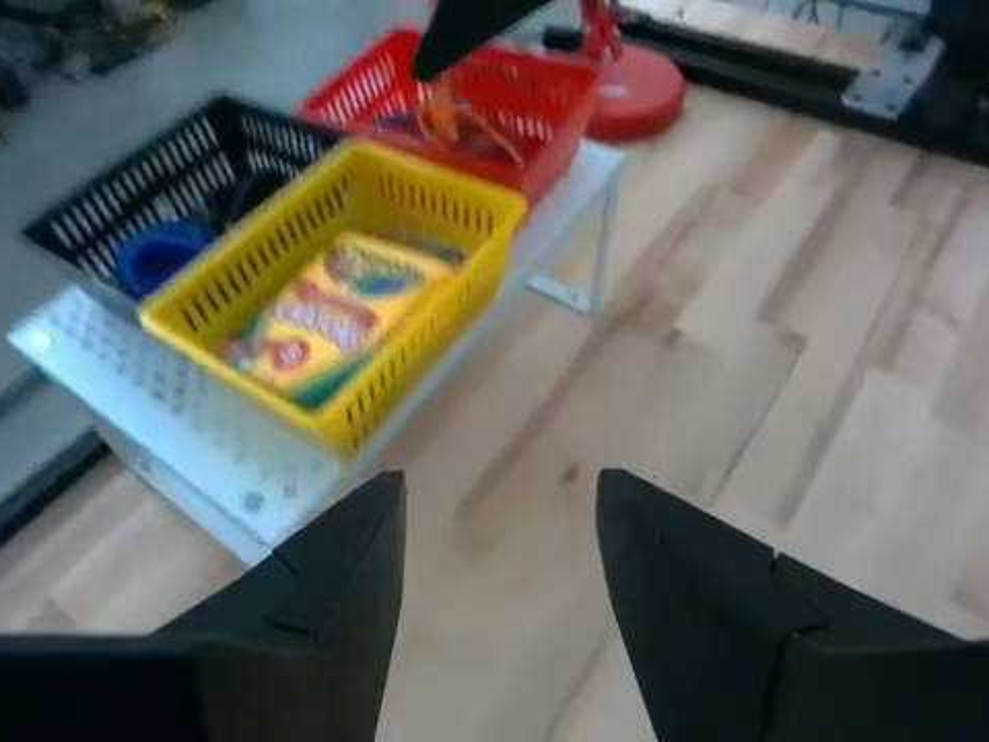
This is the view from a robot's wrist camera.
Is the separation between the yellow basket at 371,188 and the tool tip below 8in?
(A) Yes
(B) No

B

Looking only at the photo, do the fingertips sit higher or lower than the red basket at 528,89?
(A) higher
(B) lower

B

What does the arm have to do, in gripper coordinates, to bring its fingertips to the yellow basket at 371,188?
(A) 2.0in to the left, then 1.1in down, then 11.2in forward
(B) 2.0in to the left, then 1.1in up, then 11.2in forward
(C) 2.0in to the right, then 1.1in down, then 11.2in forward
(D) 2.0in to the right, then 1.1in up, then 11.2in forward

B

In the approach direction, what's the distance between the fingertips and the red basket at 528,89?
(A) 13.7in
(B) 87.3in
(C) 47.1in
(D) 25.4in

A

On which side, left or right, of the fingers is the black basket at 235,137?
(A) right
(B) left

B

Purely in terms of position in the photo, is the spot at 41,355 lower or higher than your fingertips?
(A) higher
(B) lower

A

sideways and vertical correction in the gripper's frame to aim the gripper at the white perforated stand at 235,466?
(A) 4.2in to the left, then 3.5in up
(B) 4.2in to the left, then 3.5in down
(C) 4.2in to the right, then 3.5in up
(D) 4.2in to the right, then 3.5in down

B

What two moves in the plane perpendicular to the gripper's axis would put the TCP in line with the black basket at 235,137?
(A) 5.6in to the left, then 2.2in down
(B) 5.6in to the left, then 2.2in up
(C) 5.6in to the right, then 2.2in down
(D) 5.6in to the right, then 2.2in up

B

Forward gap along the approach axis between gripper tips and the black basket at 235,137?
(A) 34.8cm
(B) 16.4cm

A

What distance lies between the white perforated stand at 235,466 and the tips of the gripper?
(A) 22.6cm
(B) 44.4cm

A

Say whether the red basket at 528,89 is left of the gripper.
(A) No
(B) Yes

A

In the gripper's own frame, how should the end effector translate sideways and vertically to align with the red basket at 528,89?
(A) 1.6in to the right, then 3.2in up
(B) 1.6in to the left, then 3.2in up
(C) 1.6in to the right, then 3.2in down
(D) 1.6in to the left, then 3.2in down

A

